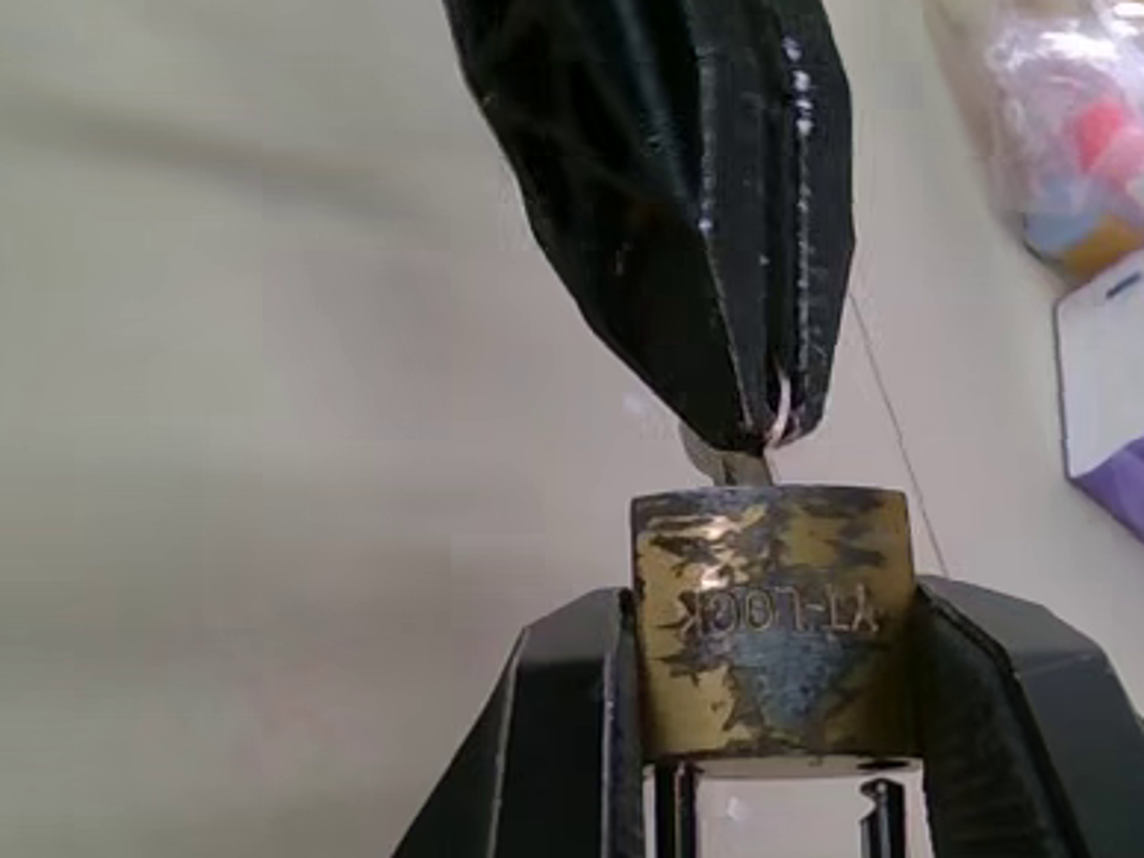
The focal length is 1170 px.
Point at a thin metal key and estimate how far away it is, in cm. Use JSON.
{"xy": [712, 458], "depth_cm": 10.4}
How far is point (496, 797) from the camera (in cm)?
7.0
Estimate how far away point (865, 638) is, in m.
0.093
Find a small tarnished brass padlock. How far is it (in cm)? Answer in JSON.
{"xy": [779, 626], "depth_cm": 9.3}
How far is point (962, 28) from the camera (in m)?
0.416
